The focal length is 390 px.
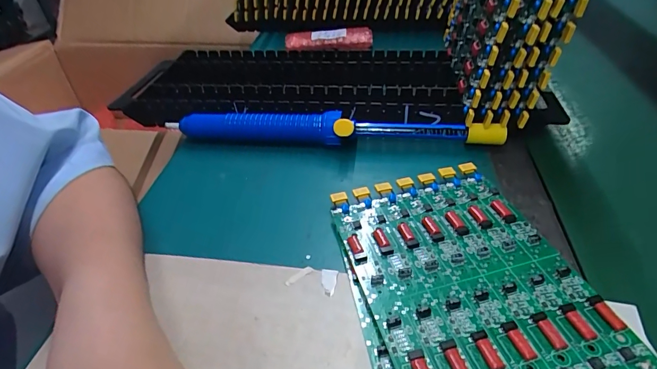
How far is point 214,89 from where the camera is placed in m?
0.431

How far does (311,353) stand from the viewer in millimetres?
226

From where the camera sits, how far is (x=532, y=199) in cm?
31.5

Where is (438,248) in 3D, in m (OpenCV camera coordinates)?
(0.075, 0.044, 0.268)

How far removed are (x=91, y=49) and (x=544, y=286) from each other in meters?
0.974

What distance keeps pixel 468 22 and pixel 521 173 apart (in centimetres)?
18.0

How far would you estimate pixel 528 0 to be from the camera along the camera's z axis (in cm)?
31.6

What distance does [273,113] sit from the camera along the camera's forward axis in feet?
1.262

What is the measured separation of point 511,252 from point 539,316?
0.159ft

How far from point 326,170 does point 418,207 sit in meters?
0.094

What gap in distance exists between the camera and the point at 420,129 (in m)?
0.364

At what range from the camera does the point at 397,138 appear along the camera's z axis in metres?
0.372

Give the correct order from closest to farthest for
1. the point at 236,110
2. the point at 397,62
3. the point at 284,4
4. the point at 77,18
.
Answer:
the point at 236,110, the point at 397,62, the point at 284,4, the point at 77,18

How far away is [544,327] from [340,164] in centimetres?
20.4

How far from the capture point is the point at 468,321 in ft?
0.743

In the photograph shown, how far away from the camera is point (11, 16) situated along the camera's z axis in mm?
1402

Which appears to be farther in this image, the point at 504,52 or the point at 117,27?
the point at 117,27

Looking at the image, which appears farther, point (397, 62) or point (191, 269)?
point (397, 62)

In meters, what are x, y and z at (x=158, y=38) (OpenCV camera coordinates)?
(-0.367, -0.314, 0.849)

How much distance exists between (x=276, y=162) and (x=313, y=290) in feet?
0.501

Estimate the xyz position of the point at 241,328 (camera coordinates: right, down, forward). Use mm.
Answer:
(-53, 88, 241)

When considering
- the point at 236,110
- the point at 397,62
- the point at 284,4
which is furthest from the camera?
the point at 284,4

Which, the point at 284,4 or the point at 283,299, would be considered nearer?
the point at 283,299
